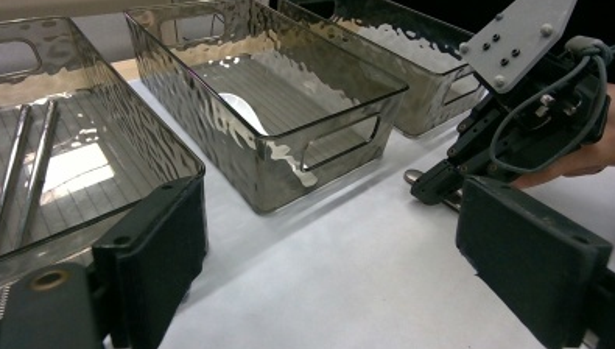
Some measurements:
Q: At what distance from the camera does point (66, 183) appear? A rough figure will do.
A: about 259 mm
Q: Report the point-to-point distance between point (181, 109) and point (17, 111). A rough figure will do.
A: about 159 mm
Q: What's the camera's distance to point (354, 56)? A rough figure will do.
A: about 325 mm
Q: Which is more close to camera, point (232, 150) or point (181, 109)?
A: point (232, 150)
